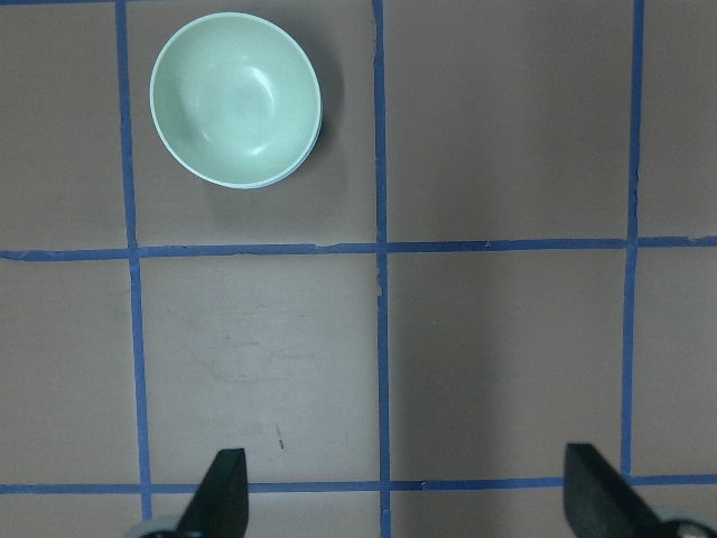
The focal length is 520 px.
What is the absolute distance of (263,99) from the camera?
1.591 feet

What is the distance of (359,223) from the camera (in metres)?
0.503

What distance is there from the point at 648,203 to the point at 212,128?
41.9 cm

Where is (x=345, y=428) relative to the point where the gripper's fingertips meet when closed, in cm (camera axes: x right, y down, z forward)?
(-2.8, 10.0, 35.9)

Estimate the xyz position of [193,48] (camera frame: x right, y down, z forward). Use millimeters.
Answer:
(-143, -189, 442)

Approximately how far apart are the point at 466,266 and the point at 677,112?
0.805ft

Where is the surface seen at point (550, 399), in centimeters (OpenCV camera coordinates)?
(18.7, 12.7, 51.4)

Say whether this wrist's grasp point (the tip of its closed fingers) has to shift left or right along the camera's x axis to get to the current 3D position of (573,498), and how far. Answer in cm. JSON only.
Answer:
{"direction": "right", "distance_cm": 4.4}

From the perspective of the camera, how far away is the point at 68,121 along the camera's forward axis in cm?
49.8

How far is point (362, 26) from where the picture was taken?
1.600 ft

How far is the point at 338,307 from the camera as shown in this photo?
20.05 inches

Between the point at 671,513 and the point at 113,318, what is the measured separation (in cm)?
59.1

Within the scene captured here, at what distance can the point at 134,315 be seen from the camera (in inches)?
20.15

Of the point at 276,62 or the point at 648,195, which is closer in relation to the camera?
the point at 276,62

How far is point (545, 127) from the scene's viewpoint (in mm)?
494

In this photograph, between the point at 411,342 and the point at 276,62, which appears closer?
the point at 276,62

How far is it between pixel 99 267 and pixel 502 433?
0.430 meters

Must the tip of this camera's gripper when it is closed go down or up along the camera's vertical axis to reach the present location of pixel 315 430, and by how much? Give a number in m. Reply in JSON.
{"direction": "down", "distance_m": 0.102}

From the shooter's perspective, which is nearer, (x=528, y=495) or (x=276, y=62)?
(x=276, y=62)

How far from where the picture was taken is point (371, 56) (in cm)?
49.0

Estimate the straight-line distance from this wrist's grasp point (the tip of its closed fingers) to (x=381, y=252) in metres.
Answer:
0.353

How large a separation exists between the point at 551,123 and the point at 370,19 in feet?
0.648

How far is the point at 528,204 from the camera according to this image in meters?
0.499

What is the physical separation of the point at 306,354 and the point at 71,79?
13.68 inches

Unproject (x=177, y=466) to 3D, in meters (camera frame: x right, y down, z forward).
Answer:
(-0.186, 0.197, 0.524)
